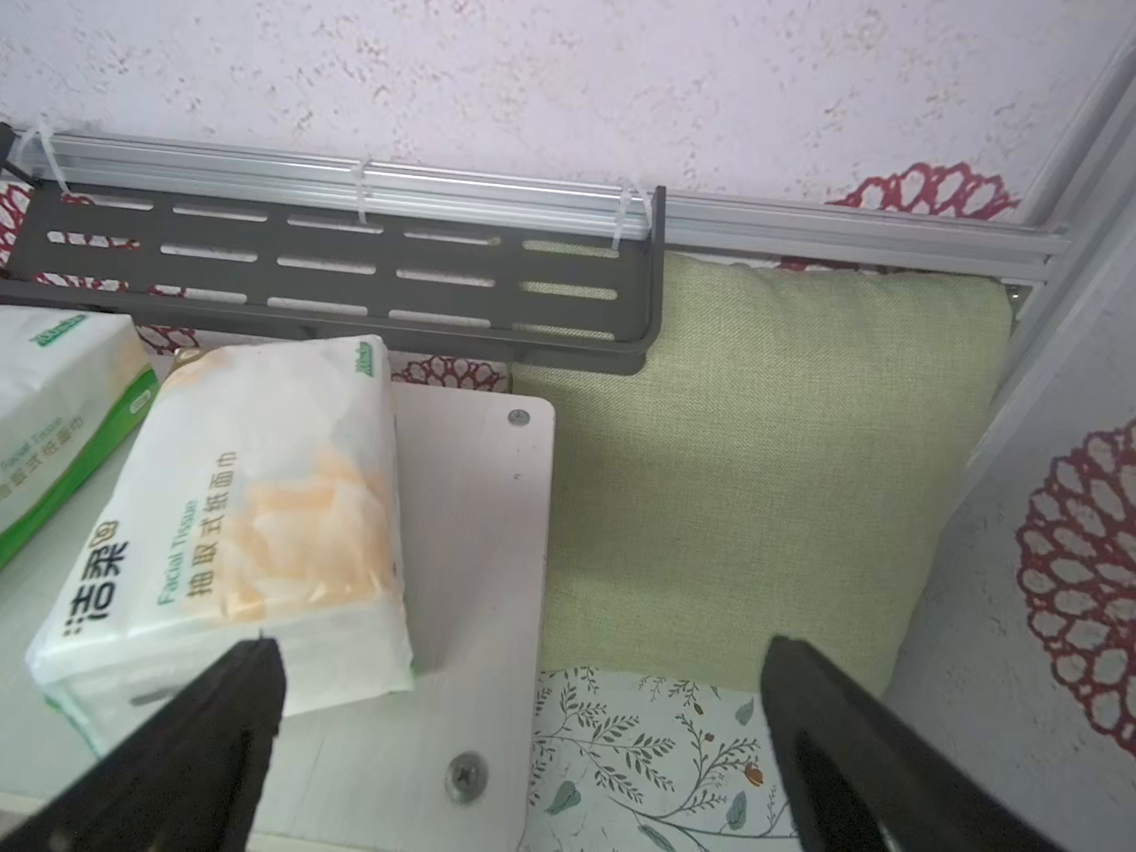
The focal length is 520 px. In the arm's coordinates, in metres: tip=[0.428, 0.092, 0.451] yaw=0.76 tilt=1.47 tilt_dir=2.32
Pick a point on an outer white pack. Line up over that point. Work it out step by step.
Outer white pack: pixel (245, 533)
Going straight down, the gripper lands: below the image
Gap right in the image ~ -0.078 m
Gap up in the image ~ 0.048 m
Image right, in the arm's axes = (cos(yaw), sin(yaw)) = (cos(0.76), sin(0.76)) = (0.725, 0.689)
Image up, in the arm's axes = (-sin(yaw), cos(yaw)) = (-0.689, 0.725)
Move = gap right * image right + gap up * image up = -0.078 * (0.725, 0.689) + 0.048 * (-0.689, 0.725) = (-0.090, -0.019) m
Target = tip + move = (0.428, 0.092) + (-0.090, -0.019) = (0.338, 0.073) m
Length of the move = sqrt((-0.090)**2 + (-0.019)**2) = 0.092 m
Lined up already (within 0.02 m)? 0.092 >= 0.02, so no
